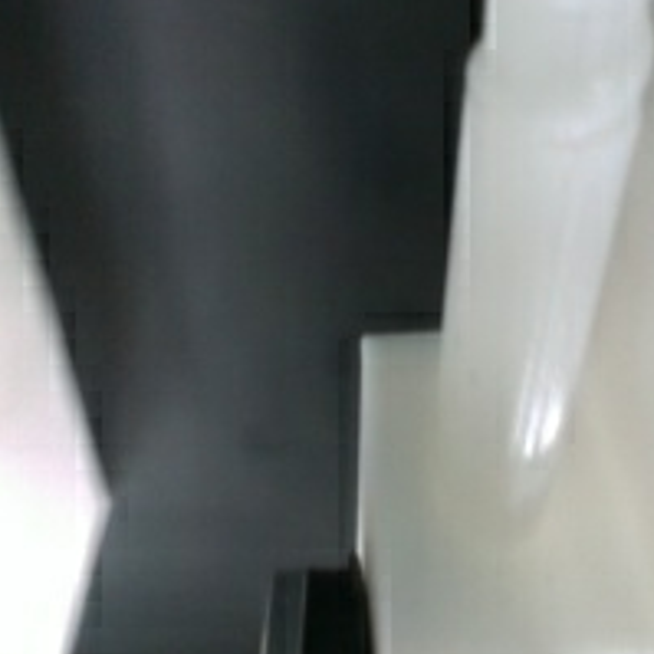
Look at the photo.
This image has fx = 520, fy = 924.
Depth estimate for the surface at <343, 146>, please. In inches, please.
Roughly 3.8 inches.
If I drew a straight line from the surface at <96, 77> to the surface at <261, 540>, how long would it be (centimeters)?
Roughly 8.0 centimeters.
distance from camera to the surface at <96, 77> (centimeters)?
Roughly 9.7 centimeters.
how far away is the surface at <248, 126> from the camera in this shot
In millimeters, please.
Roughly 98 millimeters.
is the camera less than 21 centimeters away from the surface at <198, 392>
Yes.
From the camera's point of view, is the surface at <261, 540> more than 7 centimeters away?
Yes.
